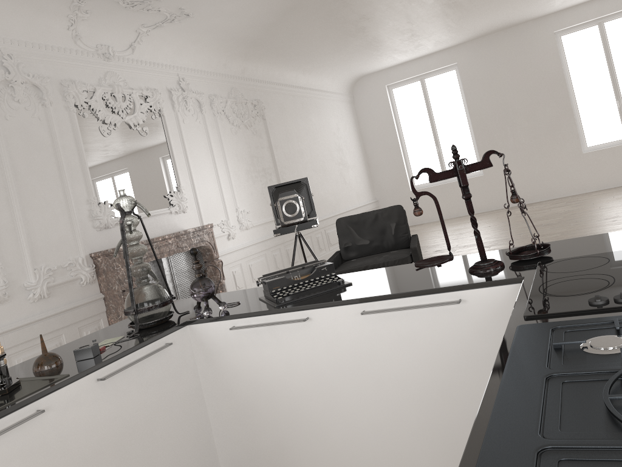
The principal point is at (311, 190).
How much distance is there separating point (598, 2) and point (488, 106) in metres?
2.91

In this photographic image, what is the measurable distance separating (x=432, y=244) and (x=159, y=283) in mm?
4692

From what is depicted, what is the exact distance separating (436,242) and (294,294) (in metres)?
7.28

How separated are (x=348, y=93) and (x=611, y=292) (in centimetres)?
1205

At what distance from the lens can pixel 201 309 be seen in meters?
2.54

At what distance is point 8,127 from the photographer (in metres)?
5.07

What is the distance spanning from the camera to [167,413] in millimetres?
2212

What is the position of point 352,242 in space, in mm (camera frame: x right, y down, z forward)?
(466, 595, 6105)

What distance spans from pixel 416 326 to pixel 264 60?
26.1 feet

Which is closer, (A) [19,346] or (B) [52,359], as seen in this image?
(B) [52,359]

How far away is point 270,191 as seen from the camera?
6.53 meters

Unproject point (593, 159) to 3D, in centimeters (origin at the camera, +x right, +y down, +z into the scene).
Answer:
(589, -66, 1118)

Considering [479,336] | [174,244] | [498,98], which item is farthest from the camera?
[498,98]

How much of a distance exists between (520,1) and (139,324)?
9.48 meters

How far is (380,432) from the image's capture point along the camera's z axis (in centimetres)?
205

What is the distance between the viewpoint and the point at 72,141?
5674 mm

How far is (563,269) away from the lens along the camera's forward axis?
5.63 feet

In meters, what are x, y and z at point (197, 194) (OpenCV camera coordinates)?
(-1.54, 0.05, 7.30)

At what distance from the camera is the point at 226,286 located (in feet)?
24.3

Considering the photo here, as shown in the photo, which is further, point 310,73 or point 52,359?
point 310,73

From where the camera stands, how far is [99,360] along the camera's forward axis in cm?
202

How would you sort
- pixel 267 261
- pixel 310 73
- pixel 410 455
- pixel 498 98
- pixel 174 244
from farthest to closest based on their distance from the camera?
pixel 498 98 → pixel 310 73 → pixel 267 261 → pixel 174 244 → pixel 410 455

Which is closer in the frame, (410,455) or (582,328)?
(582,328)
